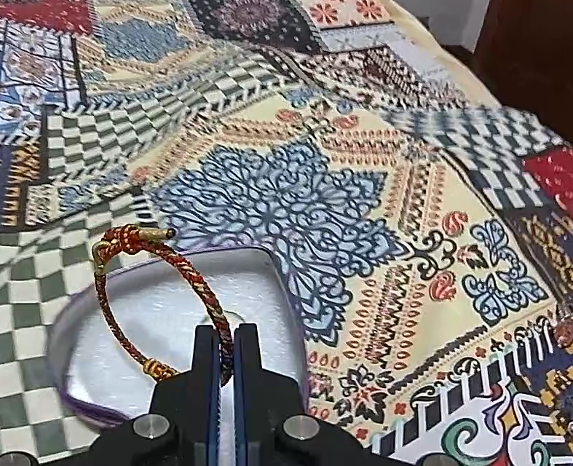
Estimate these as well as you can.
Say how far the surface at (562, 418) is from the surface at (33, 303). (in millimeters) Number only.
240
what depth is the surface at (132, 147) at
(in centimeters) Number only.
31.0
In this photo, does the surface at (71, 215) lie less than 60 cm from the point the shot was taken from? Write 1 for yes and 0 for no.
1
